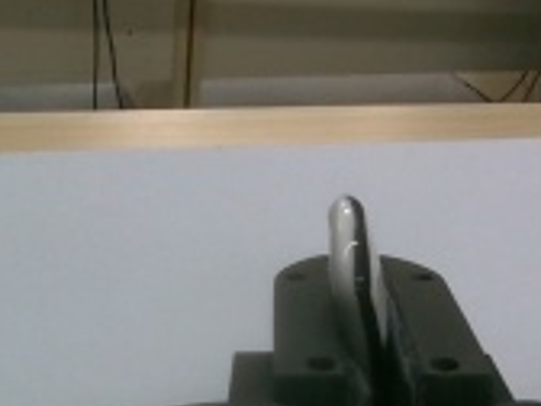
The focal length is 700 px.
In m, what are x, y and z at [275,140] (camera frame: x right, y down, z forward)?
(0.003, -0.043, 0.496)

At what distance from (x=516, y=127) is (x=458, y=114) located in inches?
1.88

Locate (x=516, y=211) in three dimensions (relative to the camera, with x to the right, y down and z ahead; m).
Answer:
(0.146, 0.005, 0.413)

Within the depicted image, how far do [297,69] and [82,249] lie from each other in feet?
4.544

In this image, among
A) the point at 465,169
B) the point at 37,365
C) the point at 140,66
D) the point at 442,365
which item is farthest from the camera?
the point at 140,66

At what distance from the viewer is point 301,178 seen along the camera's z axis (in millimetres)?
413

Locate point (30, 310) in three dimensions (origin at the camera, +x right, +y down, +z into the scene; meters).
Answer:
(-0.099, 0.045, 0.289)

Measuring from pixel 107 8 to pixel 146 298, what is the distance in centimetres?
122.5

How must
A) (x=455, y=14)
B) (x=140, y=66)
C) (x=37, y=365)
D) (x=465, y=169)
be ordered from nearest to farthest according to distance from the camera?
1. (x=37, y=365)
2. (x=465, y=169)
3. (x=140, y=66)
4. (x=455, y=14)

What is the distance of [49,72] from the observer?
1440 millimetres

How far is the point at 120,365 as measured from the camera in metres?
0.267

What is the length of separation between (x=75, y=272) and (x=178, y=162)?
0.377 feet

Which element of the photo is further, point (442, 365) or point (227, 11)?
point (227, 11)

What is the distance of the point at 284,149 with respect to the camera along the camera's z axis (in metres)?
0.440

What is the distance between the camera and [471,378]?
0.247 ft

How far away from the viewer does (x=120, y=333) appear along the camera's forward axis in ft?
0.931

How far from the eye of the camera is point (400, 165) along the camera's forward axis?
0.443m

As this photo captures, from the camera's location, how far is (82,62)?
4.773 ft

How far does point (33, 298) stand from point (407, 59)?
62.02 inches

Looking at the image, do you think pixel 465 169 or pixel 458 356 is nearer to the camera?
pixel 458 356

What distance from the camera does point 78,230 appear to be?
34.1 cm

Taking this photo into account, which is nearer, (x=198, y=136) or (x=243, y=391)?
(x=243, y=391)

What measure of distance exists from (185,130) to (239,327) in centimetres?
22.6
